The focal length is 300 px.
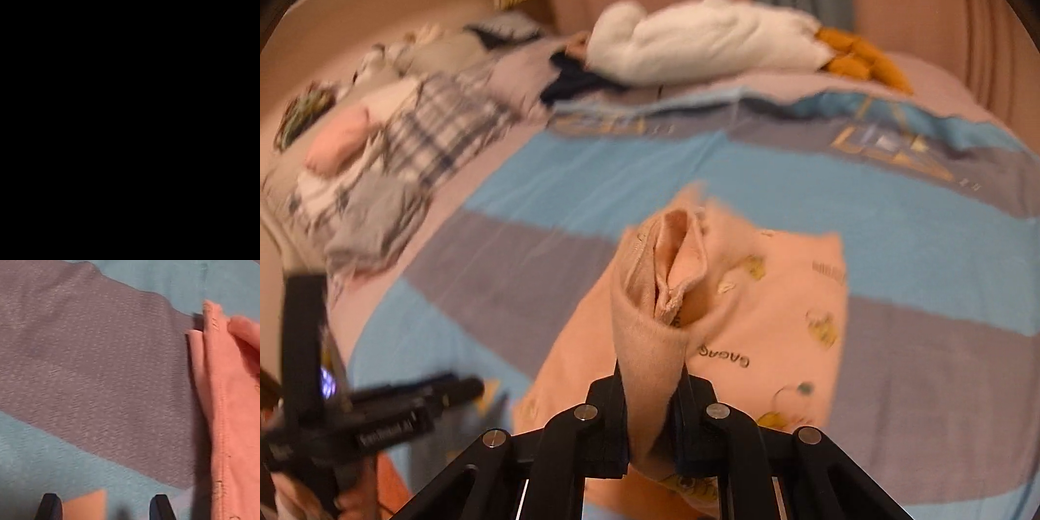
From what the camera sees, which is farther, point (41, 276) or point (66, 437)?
point (41, 276)

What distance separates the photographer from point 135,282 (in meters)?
0.271

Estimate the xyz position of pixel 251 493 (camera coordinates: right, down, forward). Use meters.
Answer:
(0.073, 0.059, 0.161)

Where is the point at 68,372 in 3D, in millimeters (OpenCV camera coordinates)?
(-38, -12, 188)

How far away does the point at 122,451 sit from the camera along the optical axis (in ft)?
0.559

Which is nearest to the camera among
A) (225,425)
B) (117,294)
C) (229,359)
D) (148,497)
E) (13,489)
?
(13,489)

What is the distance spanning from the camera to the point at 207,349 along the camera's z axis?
22.6 cm

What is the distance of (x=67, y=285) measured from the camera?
0.772ft

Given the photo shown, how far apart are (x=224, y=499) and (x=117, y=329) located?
142 mm

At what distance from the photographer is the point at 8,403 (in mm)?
161

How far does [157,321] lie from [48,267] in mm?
104

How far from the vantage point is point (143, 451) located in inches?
6.91

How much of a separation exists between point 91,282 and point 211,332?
0.109m

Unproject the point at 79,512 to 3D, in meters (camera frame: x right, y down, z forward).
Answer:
(-0.025, 0.061, 0.142)

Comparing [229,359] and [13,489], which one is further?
[229,359]

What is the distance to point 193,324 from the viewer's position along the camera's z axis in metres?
0.266

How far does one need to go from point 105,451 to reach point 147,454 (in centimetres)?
2.6

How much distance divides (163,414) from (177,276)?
178mm

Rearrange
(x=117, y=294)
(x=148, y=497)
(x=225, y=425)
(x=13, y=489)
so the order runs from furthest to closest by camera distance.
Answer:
(x=117, y=294)
(x=225, y=425)
(x=148, y=497)
(x=13, y=489)

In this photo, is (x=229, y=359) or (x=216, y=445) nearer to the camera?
(x=216, y=445)

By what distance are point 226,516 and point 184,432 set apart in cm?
6.7

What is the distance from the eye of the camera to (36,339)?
194 millimetres

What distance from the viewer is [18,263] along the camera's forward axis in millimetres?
234
